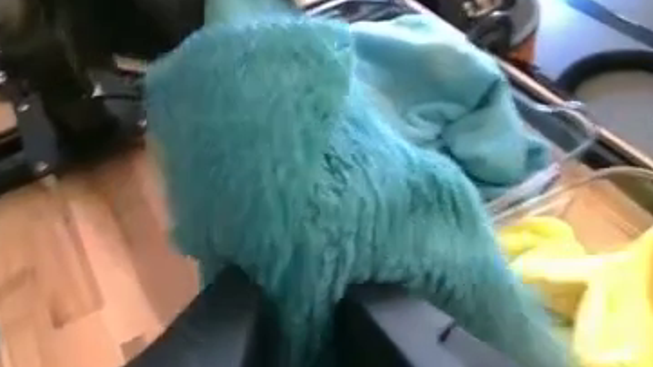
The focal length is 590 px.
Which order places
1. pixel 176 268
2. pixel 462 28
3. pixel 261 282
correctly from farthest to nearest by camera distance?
pixel 462 28 > pixel 176 268 > pixel 261 282

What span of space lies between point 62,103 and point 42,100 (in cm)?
2.1

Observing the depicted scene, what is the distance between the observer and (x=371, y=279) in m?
0.09

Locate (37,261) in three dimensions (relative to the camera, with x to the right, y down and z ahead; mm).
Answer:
(-257, 70, 492)

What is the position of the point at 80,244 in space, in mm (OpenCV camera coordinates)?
(-221, 56, 503)

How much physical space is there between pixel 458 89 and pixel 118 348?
313 mm

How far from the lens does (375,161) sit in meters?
0.10

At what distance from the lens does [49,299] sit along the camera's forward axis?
46.5cm

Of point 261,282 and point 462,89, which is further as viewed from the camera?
point 462,89

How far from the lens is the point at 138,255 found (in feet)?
1.61

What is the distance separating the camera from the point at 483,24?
52.66 inches

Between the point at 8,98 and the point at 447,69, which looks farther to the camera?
the point at 8,98

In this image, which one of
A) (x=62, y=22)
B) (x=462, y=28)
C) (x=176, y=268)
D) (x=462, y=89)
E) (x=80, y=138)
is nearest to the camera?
(x=62, y=22)

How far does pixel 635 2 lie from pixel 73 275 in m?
2.27

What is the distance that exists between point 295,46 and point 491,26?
1335 mm

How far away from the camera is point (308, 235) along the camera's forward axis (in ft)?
0.30

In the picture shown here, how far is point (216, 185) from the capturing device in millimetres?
97

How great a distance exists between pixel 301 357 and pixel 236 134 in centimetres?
3.7

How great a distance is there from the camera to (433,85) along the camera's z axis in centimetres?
42.3

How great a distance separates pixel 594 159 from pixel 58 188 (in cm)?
49.0

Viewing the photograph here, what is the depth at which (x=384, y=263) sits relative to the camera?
3.70 inches

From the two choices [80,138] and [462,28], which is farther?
[462,28]

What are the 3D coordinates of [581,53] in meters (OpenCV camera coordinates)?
(0.817, -0.424, 2.029)
